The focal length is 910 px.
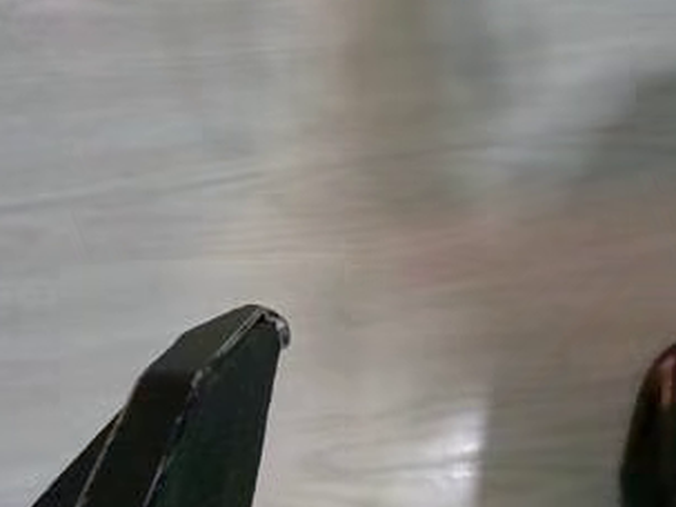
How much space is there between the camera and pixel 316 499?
554 mm

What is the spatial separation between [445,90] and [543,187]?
8.3cm

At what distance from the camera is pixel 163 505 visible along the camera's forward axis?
0.079 m

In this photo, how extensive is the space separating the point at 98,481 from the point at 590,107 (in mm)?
478

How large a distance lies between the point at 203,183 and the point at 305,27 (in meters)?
0.112

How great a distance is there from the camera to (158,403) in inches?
3.38

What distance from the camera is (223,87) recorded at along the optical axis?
567mm

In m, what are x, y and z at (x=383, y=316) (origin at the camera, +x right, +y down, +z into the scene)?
(0.028, 0.037, 0.545)

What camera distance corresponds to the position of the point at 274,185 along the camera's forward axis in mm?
556

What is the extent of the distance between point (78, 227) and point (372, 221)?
0.175m

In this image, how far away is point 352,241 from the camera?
54.7 cm

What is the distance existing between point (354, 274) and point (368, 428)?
91mm

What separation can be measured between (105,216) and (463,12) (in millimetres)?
246

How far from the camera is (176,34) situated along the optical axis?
0.577 m

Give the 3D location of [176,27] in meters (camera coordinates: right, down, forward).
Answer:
(-0.097, -0.139, 0.577)

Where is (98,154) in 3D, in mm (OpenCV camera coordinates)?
(-141, -60, 578)

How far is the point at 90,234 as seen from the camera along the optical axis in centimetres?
57.3

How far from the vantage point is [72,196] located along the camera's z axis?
1.897ft
